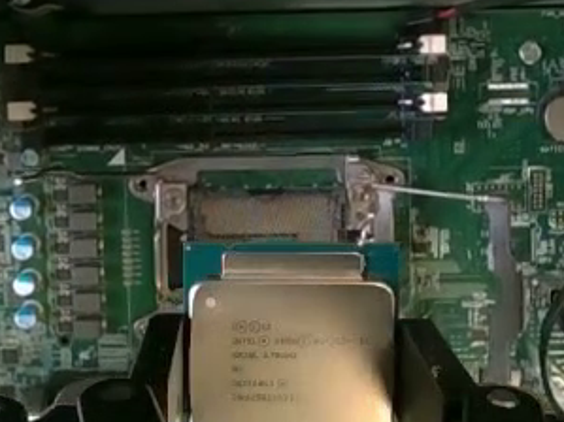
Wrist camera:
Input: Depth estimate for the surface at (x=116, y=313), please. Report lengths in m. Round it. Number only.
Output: 0.29
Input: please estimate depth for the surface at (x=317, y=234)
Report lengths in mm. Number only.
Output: 279
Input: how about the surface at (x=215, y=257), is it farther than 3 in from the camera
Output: yes
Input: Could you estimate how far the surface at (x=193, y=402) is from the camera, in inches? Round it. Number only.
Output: 6
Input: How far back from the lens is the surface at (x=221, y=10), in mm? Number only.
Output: 270
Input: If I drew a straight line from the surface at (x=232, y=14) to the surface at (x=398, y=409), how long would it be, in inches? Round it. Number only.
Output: 7
